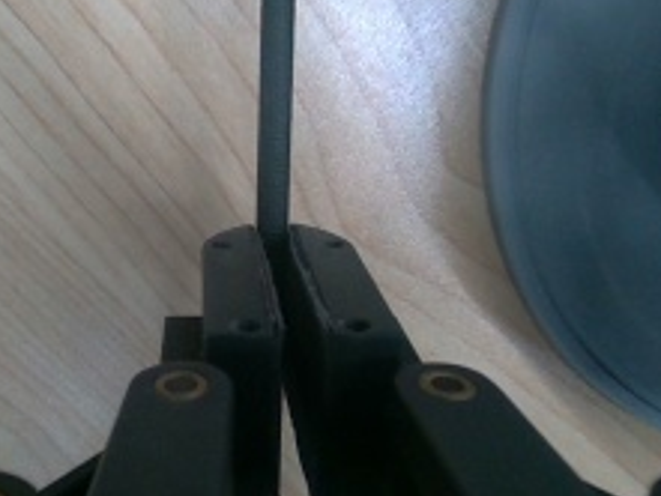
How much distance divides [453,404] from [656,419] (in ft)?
0.345

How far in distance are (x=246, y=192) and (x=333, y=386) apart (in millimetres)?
70

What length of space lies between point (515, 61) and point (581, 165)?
0.025 m

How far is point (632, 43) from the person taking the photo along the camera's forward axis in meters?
0.137

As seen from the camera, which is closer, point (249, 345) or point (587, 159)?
point (249, 345)

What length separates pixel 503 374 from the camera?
0.504 feet

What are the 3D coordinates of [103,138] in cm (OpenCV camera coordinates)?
(-4.8, -2.3, 13.1)

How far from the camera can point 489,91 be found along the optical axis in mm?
137

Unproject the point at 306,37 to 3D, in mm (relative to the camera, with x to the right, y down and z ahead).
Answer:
(-5, -43, 132)

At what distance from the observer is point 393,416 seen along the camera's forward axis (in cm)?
7.4

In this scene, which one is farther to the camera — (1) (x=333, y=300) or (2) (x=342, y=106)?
(2) (x=342, y=106)

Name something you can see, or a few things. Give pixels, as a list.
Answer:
- thin black rod [276, 64]

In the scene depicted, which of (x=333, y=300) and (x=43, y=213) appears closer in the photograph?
(x=333, y=300)

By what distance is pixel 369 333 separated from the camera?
76 mm

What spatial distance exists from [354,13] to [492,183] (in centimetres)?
4.5

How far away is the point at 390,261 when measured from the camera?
14.5cm

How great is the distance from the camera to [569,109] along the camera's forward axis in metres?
0.139

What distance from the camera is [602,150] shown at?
0.141 metres
